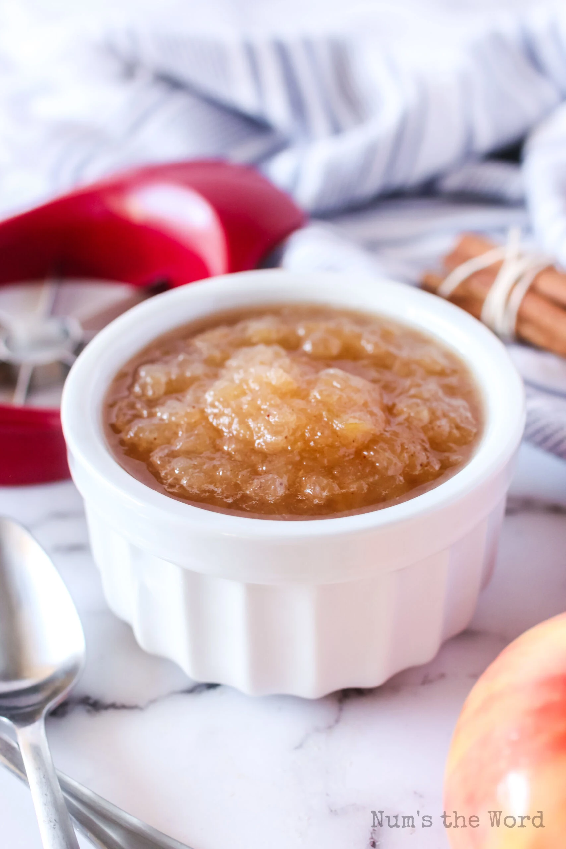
- width of the white ramekin bowl at (293, 566): 3.2 inches.
- the white twine tied around cinnamon at (502, 284) vs the white ramekin bowl at (293, 566) closest: The white ramekin bowl.
- 3D distance between the white ramekin bowl at (293, 566) and the white twine tied around cinnamon at (502, 284): 5.3 inches.
- the applesauce at (293, 413) camera depth: 10.0 inches.
